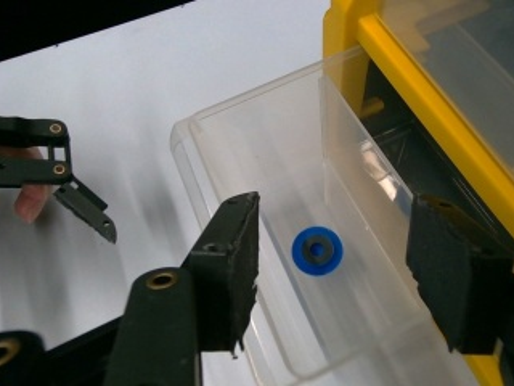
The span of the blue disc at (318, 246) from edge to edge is 2.7 cm.
